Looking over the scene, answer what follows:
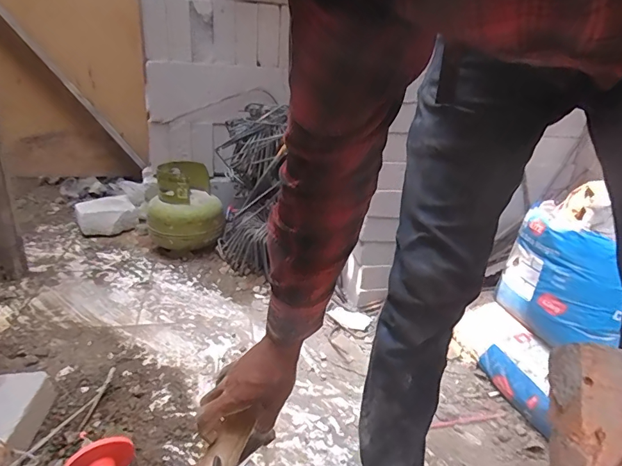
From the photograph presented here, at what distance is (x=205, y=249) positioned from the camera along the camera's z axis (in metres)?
1.568

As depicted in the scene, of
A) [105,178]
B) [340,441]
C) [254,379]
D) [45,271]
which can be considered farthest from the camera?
[105,178]

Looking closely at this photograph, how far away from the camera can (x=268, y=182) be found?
4.452 feet

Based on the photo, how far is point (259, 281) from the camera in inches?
55.35

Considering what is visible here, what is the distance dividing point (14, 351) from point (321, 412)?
30.71 inches

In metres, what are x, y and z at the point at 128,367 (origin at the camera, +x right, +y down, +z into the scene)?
(-0.439, 0.323, 1.025)

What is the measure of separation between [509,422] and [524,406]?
0.048 m

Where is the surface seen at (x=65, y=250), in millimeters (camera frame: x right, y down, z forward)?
(-918, 66, 1591)

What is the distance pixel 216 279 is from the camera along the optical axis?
1427 mm

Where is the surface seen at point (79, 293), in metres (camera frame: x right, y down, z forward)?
(-0.725, 0.189, 1.333)

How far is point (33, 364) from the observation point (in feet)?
3.345

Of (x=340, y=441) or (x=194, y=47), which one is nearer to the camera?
(x=340, y=441)

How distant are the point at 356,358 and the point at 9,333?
3.010 feet

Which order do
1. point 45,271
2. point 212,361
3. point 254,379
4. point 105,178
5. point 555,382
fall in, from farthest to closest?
point 105,178, point 45,271, point 212,361, point 254,379, point 555,382

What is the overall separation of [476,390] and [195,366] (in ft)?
2.211

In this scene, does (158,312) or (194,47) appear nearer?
(158,312)

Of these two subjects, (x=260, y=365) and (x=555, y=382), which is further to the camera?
(x=260, y=365)

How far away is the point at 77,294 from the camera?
132.2cm

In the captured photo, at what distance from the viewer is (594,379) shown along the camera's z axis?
0.386 m

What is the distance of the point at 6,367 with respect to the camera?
3.339ft

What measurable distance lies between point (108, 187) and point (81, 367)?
4.437 feet

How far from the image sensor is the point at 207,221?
1528 mm

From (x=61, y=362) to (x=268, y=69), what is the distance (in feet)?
3.916
